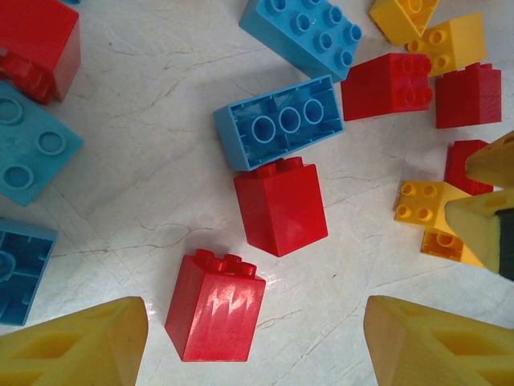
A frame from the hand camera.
- If a robot asked for the leftmost of the blue brick at pixel (309, 32) and the red lego at pixel (211, 322) picked the blue brick at pixel (309, 32), did it make a mistake?
- yes
- In a frame centered on the red lego at pixel (211, 322) with image x pointing right, is the x coordinate of the blue brick at pixel (309, 32) negative or positive?
- positive
